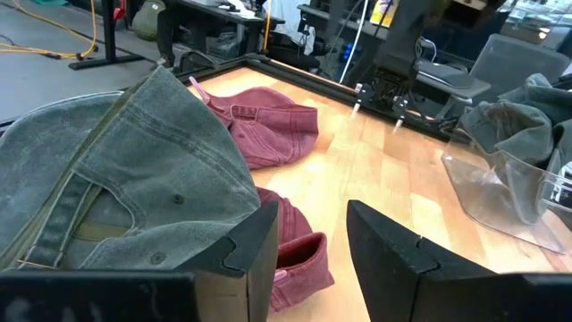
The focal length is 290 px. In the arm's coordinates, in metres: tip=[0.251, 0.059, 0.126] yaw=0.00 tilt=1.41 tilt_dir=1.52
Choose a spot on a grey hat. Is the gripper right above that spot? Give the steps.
Grey hat: at (128, 189)
Going straight down, the gripper lands: below the picture
Gap right in the picture ≈ -0.108 m
Gap up in the picture ≈ 0.087 m
Picture right, in the arm's axes = (cos(yaw), sin(yaw)) = (cos(0.00), sin(0.00)) = (1.000, 0.000)
Picture up, in the arm's axes = (-sin(yaw), cos(yaw)) = (0.000, 1.000)
Move = gap right * picture right + gap up * picture up = -0.108 * (1.000, 0.000) + 0.087 * (0.000, 1.000) = (-0.108, 0.087) m
Target = tip + move = (0.251, 0.059) + (-0.108, 0.087) = (0.143, 0.146) m
Length of the move = sqrt((-0.108)^2 + 0.087^2) = 0.139 m
Lined up (within 0.02 m)? 0.139 >= 0.02, so no
